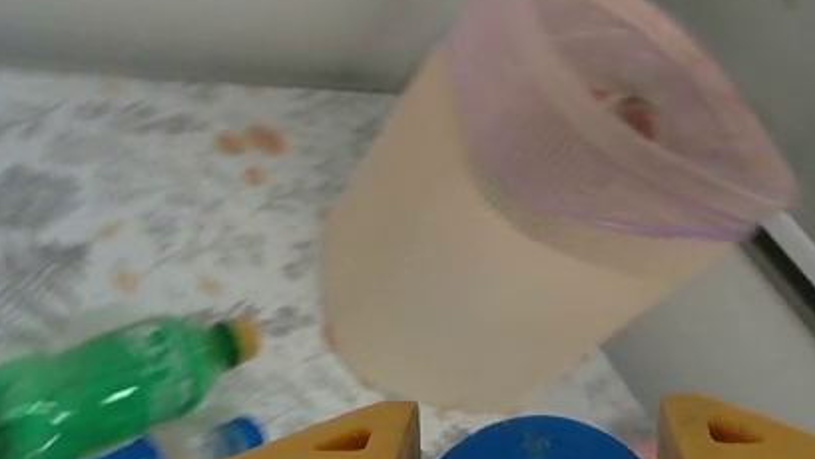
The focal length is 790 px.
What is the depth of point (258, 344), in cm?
51.0
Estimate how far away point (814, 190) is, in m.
0.80
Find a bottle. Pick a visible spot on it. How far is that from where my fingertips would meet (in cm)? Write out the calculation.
Where the fingertips would meet: pixel (539, 438), depth ≈ 9.3 cm
Bottle: pixel (42, 410), depth ≈ 38.8 cm
Ahead = object depth − fingertip depth = 38.8 − 9.3 = 29.5 cm
Right of the fingertips ≈ -24.2 cm
Down from the fingertips ≈ 9.7 cm
Total distance = √(ahead² + right² + down²) = √(29.5² + (-24.2)² + 9.7²) = 39.4 cm
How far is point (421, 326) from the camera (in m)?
0.56
